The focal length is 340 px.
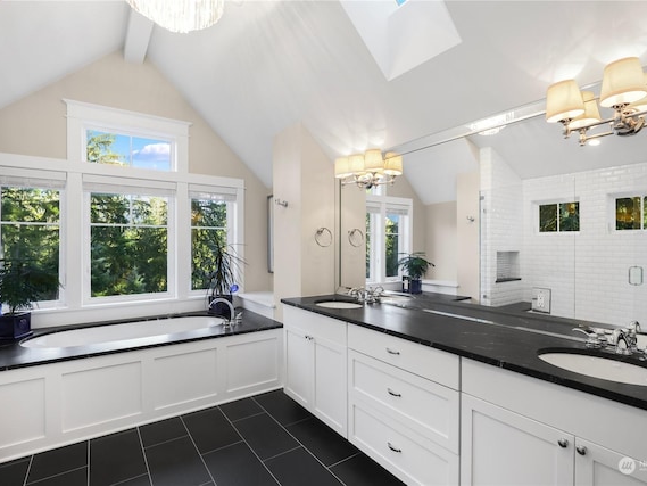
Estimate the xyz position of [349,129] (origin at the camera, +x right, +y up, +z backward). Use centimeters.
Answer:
(23, 96, -289)

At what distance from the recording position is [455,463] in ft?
4.90

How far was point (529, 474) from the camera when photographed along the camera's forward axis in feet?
4.01

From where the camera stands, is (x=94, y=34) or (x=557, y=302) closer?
(x=557, y=302)

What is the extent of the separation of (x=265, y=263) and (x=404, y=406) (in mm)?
3159

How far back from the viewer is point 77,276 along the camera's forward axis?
139 inches

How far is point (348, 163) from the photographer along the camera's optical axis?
9.63 ft

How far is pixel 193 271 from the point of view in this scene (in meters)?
4.18

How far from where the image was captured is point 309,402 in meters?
2.60

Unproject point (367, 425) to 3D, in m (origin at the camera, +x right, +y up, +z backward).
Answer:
(0.27, -1.09, -2.03)

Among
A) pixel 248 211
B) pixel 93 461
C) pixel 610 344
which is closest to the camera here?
pixel 610 344

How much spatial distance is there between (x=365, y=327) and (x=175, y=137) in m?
3.31

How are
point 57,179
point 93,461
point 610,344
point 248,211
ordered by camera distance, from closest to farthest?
1. point 610,344
2. point 93,461
3. point 57,179
4. point 248,211

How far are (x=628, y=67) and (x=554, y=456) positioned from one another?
1.52 meters

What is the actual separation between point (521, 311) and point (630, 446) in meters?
0.86

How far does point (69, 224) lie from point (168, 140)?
53.5 inches

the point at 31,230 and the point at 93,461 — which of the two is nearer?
the point at 93,461

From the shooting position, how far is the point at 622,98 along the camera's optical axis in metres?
1.36

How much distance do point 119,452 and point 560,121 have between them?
322 cm

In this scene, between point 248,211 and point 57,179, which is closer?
point 57,179

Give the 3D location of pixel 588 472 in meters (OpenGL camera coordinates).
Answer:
(0.85, -0.73, -1.05)

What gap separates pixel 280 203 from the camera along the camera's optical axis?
3.43 m

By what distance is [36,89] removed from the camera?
11.0 ft
